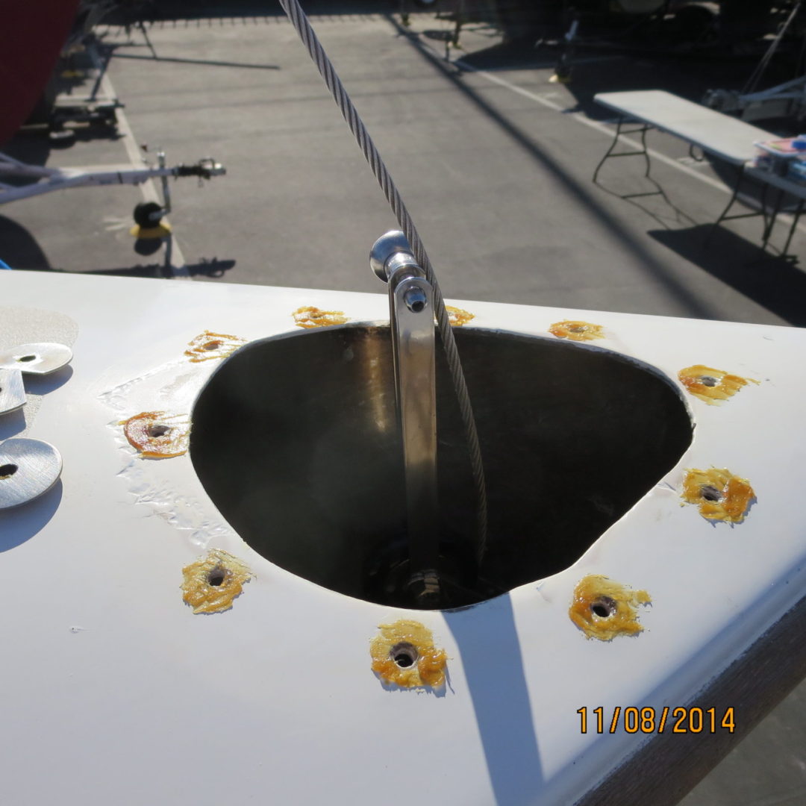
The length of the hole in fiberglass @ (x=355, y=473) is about 24 centimetres.
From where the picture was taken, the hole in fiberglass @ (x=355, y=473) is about 58 centimetres away.
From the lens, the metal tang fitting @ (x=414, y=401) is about 45 centimetres away.
